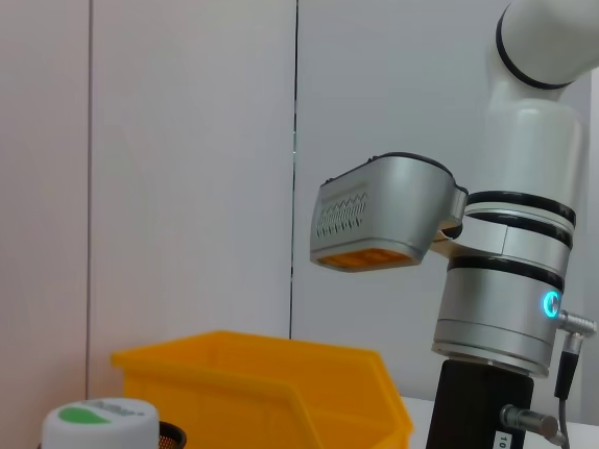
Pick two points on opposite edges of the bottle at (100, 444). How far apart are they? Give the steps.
Real span ≈ 3.2 cm
Edge pixels: (42, 444), (158, 444)
Span in pixels = 158 − 42 = 116 px
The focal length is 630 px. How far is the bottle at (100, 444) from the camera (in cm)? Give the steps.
Depth = focal length × real span / span in pixels = 630 × 3.2 / 116 = 17.4 cm
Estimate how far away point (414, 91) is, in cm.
88.7
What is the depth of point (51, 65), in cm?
54.1
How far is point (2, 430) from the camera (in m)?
0.508
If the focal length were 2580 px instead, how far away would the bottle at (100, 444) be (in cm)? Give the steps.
Depth = focal length × real span / span in pixels = 2580 × 3.2 / 116 = 71.2 cm
